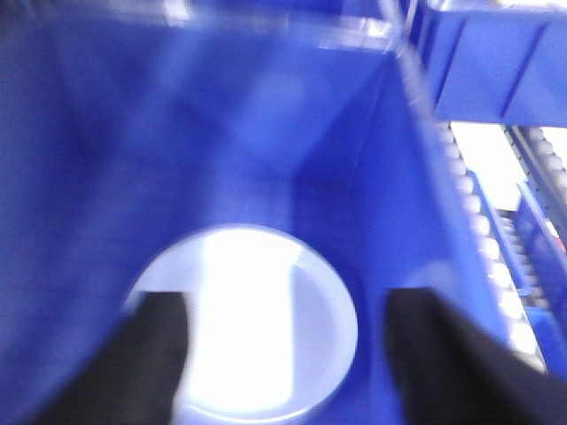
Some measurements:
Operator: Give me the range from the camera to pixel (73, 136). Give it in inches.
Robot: 18.5 inches
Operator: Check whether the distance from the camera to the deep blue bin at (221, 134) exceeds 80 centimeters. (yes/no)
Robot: no
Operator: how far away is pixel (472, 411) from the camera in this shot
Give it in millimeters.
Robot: 69 millimeters
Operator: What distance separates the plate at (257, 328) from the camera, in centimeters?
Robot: 36.3 centimeters
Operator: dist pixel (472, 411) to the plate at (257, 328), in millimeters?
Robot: 307 millimeters
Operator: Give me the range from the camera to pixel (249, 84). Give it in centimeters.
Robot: 45.0 centimeters
